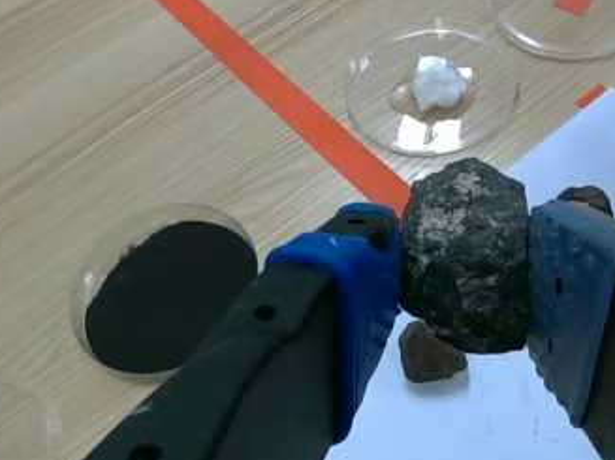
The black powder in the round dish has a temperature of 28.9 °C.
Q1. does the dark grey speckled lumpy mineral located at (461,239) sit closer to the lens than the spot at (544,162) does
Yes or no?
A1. yes

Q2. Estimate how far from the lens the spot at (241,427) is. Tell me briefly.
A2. 83mm, roughly.

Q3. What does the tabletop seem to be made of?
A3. It seems to be made of wood or a wood-look laminate.

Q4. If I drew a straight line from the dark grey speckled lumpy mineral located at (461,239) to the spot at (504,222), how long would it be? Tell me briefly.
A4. It comes to 9mm.

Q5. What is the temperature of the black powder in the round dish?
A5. The black powder is at 28.9 °C.

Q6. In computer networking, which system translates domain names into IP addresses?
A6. DNS (Domain Name System)

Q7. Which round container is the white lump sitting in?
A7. A clear shallow dish

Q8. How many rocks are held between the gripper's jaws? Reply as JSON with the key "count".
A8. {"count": 1}

